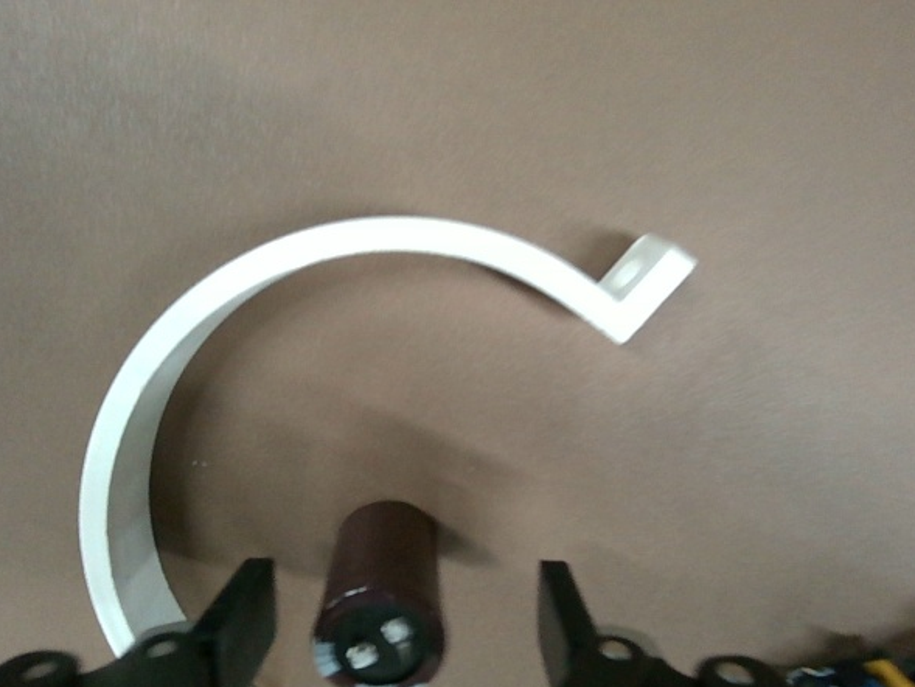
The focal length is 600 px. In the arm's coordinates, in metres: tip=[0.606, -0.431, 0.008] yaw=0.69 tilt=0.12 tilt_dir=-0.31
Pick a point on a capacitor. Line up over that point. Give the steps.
Capacitor: at (381, 628)
Where the gripper would land: (405, 607)
Error right in the image ≈ -0.004 m
Error up in the image ≈ 0.017 m, ignoring height (the point only appears below the landing spot because of the viewpoint)
Image right, in the arm's axes = (cos(yaw), sin(yaw)) = (cos(0.69), sin(0.69)) = (0.771, 0.637)
Image up, in the arm's axes = (-sin(yaw), cos(yaw)) = (-0.637, 0.771)
Move = error right × image right + error up × image up = -0.004 × (0.771, 0.637) + 0.017 × (-0.637, 0.771) = (-0.014, 0.011) m
Target = tip + move = (0.606, -0.431) + (-0.014, 0.011) = (0.592, -0.420) m
Length of the move = √((-0.014)² + 0.011²) = 0.018 m
Lined up already (within 0.02 m)? 0.018 < 0.02, so yes
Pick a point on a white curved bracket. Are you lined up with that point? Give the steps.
White curved bracket: at (132, 597)
Where the gripper would land: (405, 607)
Error right in the image ≈ -0.069 m
Error up in the image ≈ 0.010 m
Image right, in the arm's axes = (cos(yaw), sin(yaw)) = (cos(0.69), sin(0.69)) = (0.771, 0.637)
Image up, in the arm's axes = (-sin(yaw), cos(yaw)) = (-0.637, 0.771)
Move = error right × image right + error up × image up = -0.069 × (0.771, 0.637) + 0.010 × (-0.637, 0.771) = (-0.060, -0.036) m
Target = tip + move = (0.606, -0.431) + (-0.060, -0.036) = (0.546, -0.467) m
Length of the move = √((-0.060)² + (-0.036)²) = 0.070 m
Lined up (within 0.02 m)? 0.070 ≥ 0.02, so no
